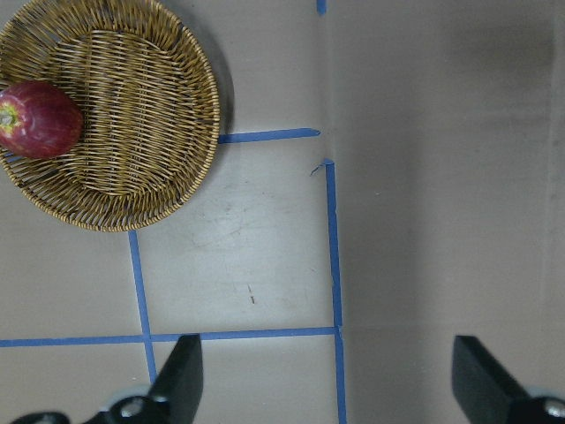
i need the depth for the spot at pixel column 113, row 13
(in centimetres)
43.1cm
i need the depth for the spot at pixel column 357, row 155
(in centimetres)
46.1cm
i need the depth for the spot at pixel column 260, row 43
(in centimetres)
44.3cm
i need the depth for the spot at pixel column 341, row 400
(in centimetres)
52.2cm
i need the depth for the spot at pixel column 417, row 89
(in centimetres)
44.3cm
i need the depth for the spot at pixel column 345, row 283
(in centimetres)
49.1cm
